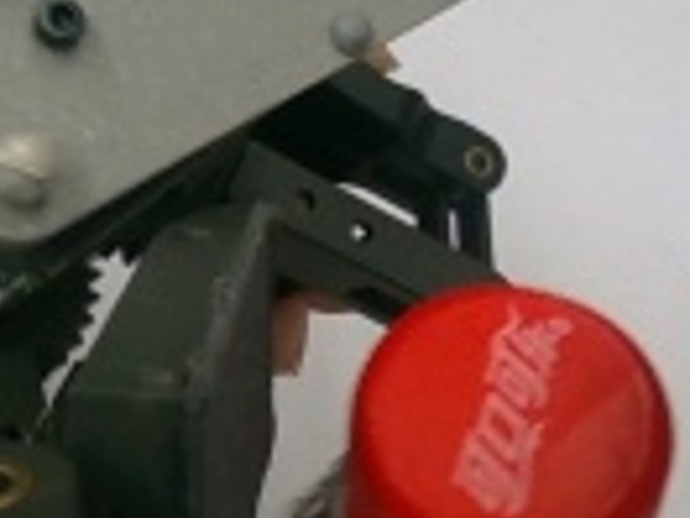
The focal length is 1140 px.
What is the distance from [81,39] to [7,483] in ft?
0.144

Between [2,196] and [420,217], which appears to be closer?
[2,196]

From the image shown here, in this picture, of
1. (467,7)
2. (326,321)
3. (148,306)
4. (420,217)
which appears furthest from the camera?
(467,7)

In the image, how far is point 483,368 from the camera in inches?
3.47

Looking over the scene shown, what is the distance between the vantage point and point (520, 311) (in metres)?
0.091

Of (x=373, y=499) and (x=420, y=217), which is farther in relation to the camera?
(x=420, y=217)

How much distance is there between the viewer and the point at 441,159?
0.576 feet

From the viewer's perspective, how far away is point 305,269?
168 millimetres

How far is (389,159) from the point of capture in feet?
0.571

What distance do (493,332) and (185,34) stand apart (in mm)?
40

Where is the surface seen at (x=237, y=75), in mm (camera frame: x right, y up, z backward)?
(-10, 17, -105)

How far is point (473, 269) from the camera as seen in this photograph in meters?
0.177

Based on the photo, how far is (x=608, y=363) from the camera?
8.8 cm

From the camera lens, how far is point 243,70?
105mm

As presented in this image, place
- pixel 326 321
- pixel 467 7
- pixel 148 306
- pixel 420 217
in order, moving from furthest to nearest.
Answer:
pixel 467 7
pixel 326 321
pixel 420 217
pixel 148 306

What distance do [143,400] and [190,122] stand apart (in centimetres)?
3.9

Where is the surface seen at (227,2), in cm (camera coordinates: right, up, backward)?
(-1.1, 2.4, -10.5)

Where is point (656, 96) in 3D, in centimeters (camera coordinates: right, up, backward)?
(10.7, 5.6, -38.4)

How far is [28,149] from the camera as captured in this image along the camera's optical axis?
94mm

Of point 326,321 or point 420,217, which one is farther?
point 326,321

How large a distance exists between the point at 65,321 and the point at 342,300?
4.3 cm

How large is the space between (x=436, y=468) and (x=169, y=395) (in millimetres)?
23

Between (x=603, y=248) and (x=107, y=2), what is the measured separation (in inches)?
10.47
